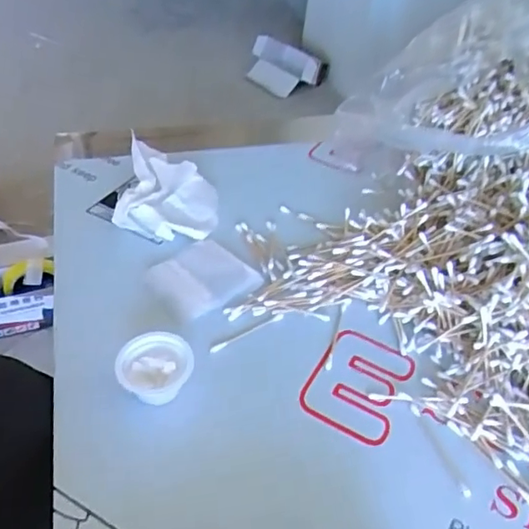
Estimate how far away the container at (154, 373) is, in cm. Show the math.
Endpoints: (114, 367), (193, 367)
Actual size ~ 5.9 cm
Size in the image = 193 - 114 = 79 px
Focal length ~ 550 px
Distance from the camera = focal length * actual size / size in the image = 550 * 5.9 / 79 = 41.1 cm
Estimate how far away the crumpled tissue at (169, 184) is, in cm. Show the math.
Endpoints: (117, 200), (217, 223)
Actual size ~ 10.7 cm
Size in the image = sqrt((217 - 117)**2 + (223 - 200)**2) = 103 px
Distance from the camera = focal length * actual size / size in the image = 550 * 10.7 / 103 = 57.1 cm
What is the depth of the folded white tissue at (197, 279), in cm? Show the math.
Endpoints: (146, 273), (262, 282)
Actual size ~ 10.5 cm
Size in the image = sqrt((262 - 146)**2 + (282 - 273)**2) = 116 px
Distance from the camera = focal length * actual size / size in the image = 550 * 10.5 / 116 = 49.8 cm
